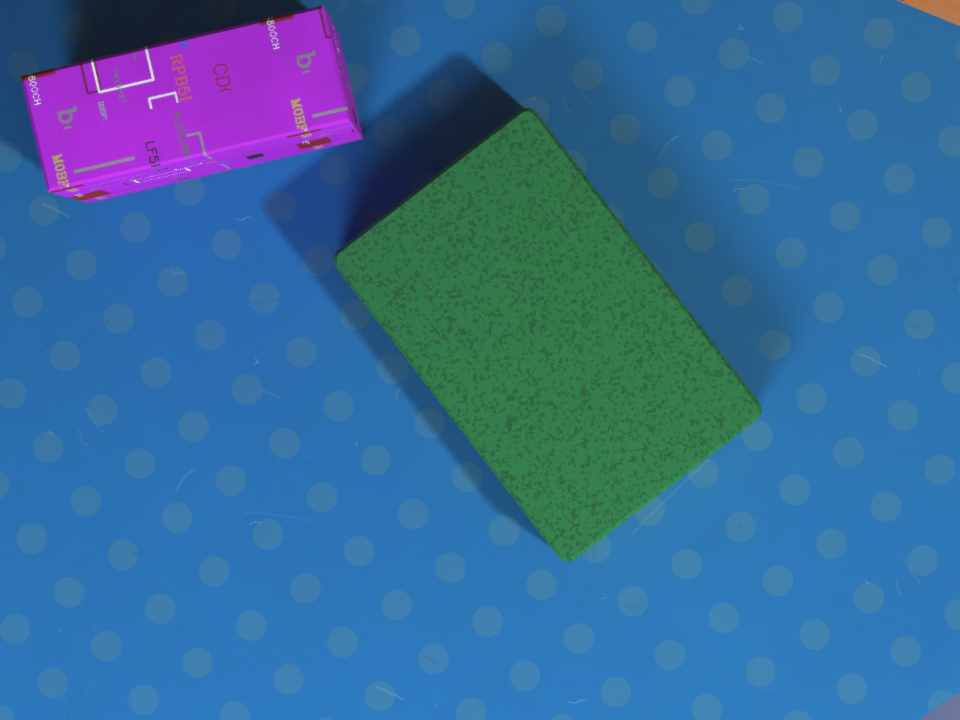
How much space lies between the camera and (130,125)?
83.2 centimetres

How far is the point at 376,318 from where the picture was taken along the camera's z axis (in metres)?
0.899

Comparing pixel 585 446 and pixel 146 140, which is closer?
pixel 146 140

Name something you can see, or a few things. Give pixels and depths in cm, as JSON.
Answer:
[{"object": "box", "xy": [192, 106], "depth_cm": 83.2}]

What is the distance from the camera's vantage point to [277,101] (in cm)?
83.2

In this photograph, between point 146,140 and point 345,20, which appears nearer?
point 146,140

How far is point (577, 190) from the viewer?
897 mm

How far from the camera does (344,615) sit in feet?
3.034

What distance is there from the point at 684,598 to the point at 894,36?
16.6 centimetres

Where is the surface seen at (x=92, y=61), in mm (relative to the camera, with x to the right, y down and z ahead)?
(-96, -74, 832)

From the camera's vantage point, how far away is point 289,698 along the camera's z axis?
3.036ft

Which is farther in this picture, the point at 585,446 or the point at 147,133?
the point at 585,446

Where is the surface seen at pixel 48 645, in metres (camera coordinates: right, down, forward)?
(-0.119, 0.079, 0.925)

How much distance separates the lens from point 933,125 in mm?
923

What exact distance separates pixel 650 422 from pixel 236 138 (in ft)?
0.475

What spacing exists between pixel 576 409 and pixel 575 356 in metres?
0.014

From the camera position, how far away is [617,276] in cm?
89.8

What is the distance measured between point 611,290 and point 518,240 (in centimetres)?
2.8
